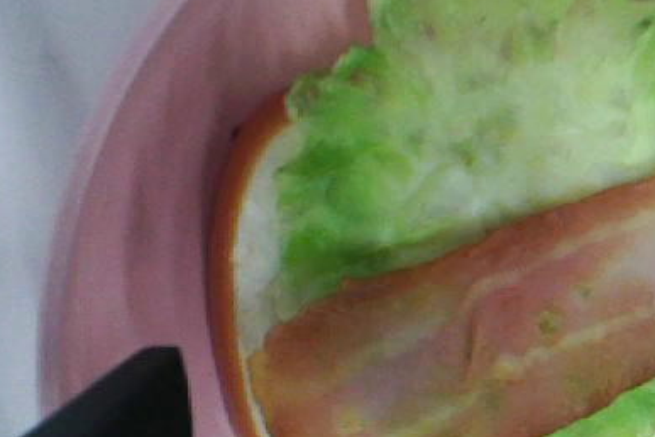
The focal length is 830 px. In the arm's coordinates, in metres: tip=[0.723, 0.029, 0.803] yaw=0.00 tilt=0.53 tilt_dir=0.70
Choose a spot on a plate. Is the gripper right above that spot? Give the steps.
Plate: pixel (269, 5)
Where the gripper would land: (359, 347)
Offset right in the picture: about -0.013 m
Offset up in the picture: about 0.064 m
Picture right, in the arm's axes = (cos(yaw), sin(yaw)) = (cos(0.00), sin(0.00)) = (1.000, 0.000)
Picture up, in the arm's axes = (-sin(yaw), cos(yaw)) = (0.000, 1.000)
Move = offset right * picture right + offset up * picture up = -0.013 * (1.000, 0.000) + 0.064 * (0.000, 1.000) = (-0.013, 0.064) m
Target = tip + move = (0.723, 0.029) + (-0.013, 0.064) = (0.710, 0.093) m
Distance to move = sqrt((-0.013)^2 + 0.064^2) = 0.065 m
Lined up (within 0.02 m)? 0.065 >= 0.02, so no
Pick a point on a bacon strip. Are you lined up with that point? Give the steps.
Bacon strip: pixel (413, 378)
Where the gripper would land: (359, 347)
Offset right in the picture: about 0.010 m
Offset up in the picture: about -0.007 m
Picture right, in the arm's axes = (cos(yaw), sin(yaw)) = (cos(0.00), sin(0.00)) = (1.000, 0.000)
Picture up, in the arm's axes = (-sin(yaw), cos(yaw)) = (0.000, 1.000)
Move = offset right * picture right + offset up * picture up = 0.010 * (1.000, 0.000) + (-0.007) * (0.000, 1.000) = (0.010, -0.007) m
Target = tip + move = (0.723, 0.029) + (0.010, -0.007) = (0.733, 0.022) m
Distance to move = sqrt(0.010^2 + (-0.007)^2) = 0.012 m
Lined up (within 0.02 m)? 0.012 < 0.02, so yes
